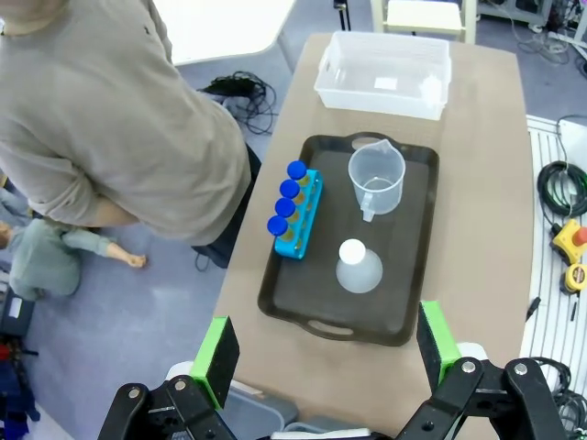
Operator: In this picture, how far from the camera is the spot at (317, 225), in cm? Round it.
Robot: 66 cm
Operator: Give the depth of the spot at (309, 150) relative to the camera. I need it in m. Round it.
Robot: 0.71 m
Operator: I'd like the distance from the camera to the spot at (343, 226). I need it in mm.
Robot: 643 mm
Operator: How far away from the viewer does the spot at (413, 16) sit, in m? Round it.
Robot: 1.08 m
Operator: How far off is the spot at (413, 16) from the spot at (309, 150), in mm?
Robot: 877 mm
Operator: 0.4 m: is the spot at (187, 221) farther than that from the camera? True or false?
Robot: True
